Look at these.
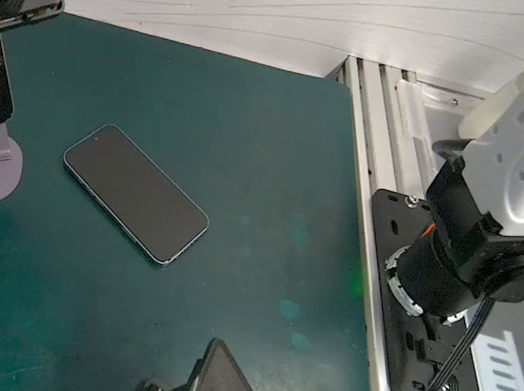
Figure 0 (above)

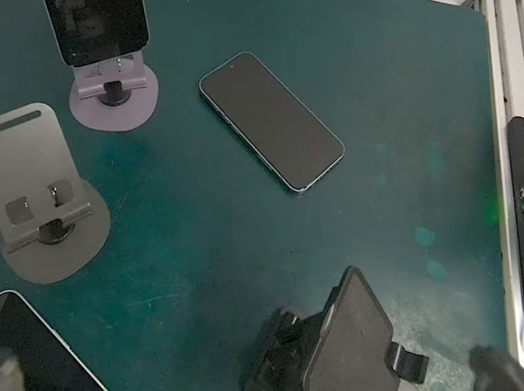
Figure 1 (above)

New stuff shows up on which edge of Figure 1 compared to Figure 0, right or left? Left
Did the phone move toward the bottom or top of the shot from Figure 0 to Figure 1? Top
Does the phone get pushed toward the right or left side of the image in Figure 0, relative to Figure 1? Left
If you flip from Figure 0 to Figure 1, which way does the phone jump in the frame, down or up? Up
